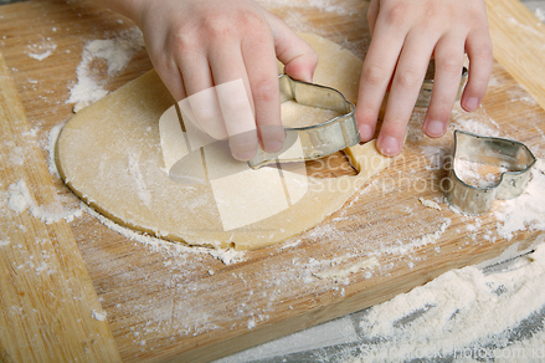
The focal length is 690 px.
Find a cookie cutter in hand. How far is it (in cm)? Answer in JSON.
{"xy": [313, 133], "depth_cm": 37.7}
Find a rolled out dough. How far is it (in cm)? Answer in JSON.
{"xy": [200, 209], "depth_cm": 37.7}
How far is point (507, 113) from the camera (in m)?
0.437
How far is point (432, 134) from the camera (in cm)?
40.9
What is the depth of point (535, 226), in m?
0.382
